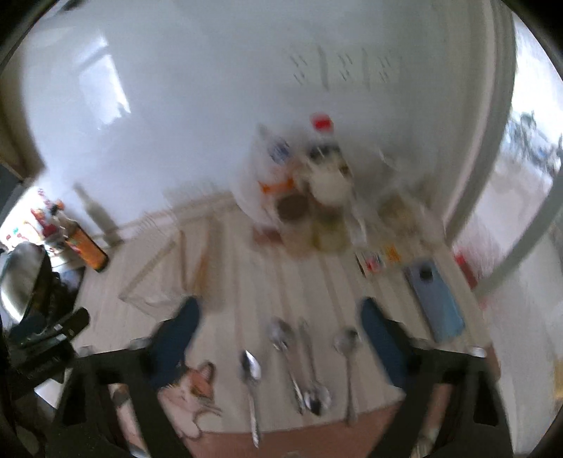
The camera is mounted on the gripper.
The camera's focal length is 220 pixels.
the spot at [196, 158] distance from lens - 0.42 metres
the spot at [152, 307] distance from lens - 0.38 metres
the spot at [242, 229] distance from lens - 0.48 metres
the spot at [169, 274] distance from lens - 0.43 metres
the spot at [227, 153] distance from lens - 0.42 metres
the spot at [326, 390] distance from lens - 0.25 metres
